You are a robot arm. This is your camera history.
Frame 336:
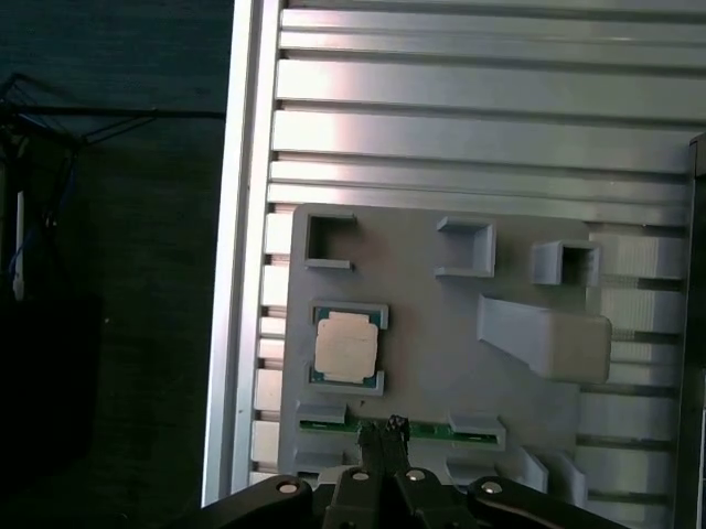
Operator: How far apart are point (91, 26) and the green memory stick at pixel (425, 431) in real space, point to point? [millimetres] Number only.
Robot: 1459
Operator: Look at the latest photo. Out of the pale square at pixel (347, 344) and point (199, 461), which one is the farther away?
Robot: point (199, 461)
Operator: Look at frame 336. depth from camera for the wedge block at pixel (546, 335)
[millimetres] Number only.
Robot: 183
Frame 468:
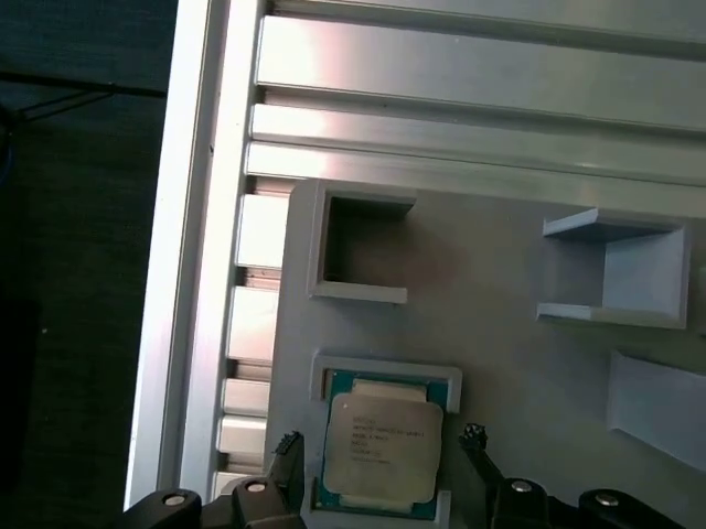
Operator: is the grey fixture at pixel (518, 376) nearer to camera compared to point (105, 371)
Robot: yes
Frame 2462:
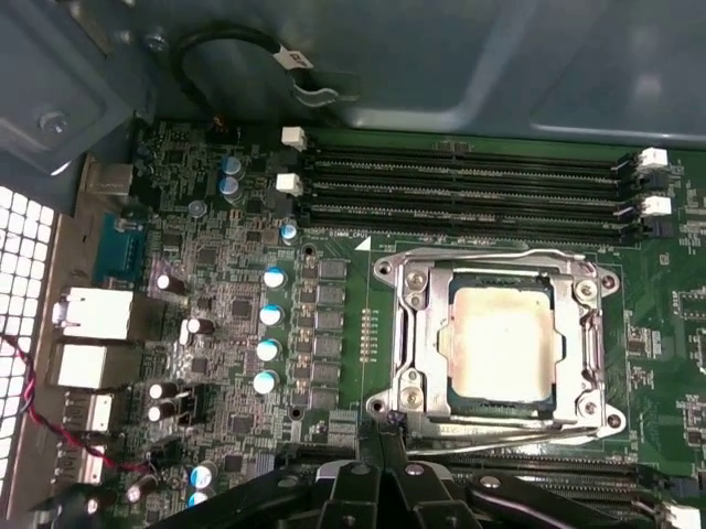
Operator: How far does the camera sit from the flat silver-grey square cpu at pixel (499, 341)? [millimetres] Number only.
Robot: 172
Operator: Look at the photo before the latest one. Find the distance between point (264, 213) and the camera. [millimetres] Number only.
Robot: 189
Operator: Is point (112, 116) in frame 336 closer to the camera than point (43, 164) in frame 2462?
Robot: no
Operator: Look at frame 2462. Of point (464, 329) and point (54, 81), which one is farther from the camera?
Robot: point (464, 329)
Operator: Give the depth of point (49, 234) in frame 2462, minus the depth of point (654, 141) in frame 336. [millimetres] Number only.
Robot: -171
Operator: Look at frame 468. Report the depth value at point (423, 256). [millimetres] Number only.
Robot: 183
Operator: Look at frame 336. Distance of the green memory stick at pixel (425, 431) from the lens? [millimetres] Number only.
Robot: 308
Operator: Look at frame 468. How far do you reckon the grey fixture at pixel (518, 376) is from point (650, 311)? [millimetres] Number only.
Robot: 55
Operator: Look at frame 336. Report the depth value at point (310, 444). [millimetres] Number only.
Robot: 324
